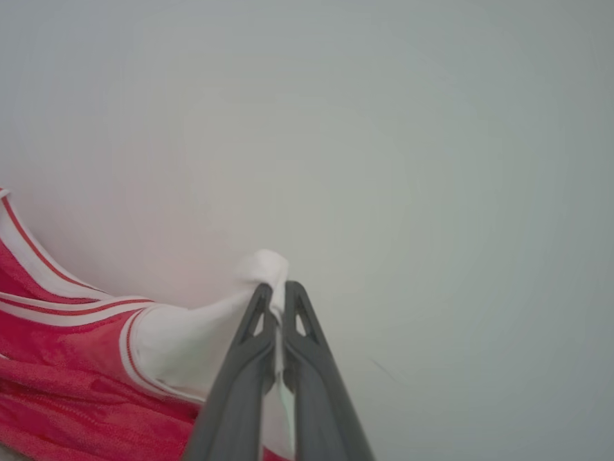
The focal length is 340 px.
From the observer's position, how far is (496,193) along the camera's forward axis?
6.99 inches

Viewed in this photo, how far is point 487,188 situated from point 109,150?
0.21 m

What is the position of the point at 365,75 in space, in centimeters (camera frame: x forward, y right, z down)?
(19.0, 3.2, -8.4)

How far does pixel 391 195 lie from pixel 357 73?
0.07 meters

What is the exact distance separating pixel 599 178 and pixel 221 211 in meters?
0.19

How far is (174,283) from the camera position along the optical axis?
21.0 cm

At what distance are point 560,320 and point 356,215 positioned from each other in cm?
11.2

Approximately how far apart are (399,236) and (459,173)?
0.04 metres

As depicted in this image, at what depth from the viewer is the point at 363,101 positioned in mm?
189

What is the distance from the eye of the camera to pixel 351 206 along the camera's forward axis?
18.1cm

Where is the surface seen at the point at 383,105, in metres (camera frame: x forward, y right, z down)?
(0.188, 0.040, -0.067)

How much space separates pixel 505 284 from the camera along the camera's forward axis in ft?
0.58

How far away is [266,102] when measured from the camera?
0.19 metres

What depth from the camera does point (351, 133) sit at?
0.19m

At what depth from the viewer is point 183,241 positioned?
0.20 meters

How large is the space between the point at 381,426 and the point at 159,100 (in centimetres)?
23.4

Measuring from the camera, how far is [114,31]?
0.20 m

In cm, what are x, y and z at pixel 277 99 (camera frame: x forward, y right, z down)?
(19.0, -1.6, -7.3)
